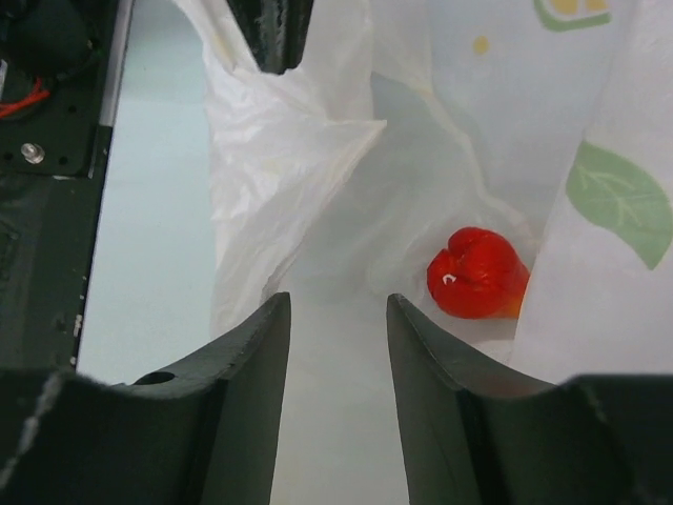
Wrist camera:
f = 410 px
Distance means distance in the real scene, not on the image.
Measured point to point, the point at (207, 351) and the point at (446, 40) are 0.328 metres apart.
Between the point at (243, 423) and the point at (163, 275), the greater distance from the camera belongs to the point at (163, 275).
A straight line from the point at (163, 275) to the point at (297, 301) would be 0.100 metres long.
